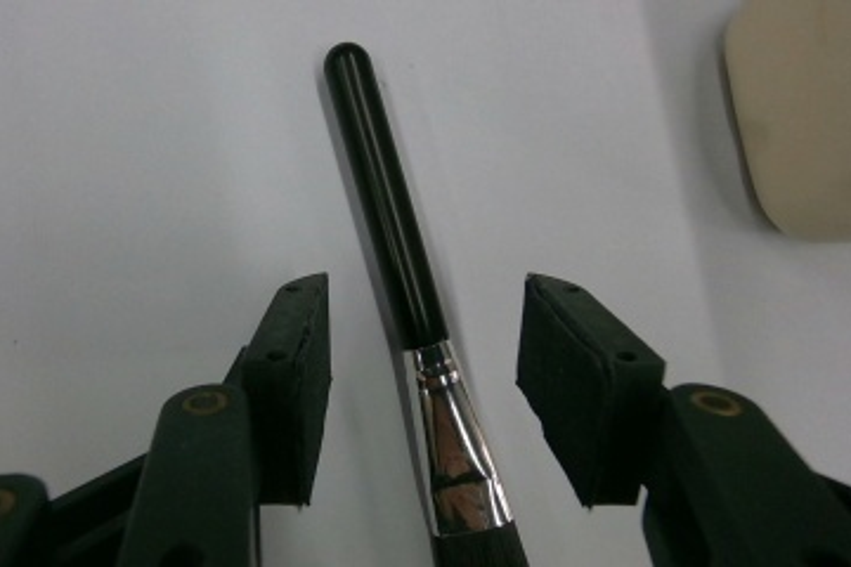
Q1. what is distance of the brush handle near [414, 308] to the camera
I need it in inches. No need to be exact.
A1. That's 5 inches.

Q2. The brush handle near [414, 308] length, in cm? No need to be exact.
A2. It measures roughly 7 centimeters.

